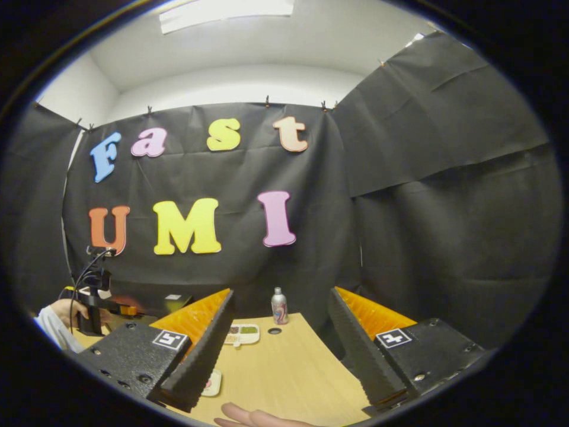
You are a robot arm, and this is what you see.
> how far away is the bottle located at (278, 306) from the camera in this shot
About 68.5 cm from the camera.
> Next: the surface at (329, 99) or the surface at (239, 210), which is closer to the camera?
The surface at (239, 210) is in front.
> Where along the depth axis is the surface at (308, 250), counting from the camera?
I'd say 95.8 cm.
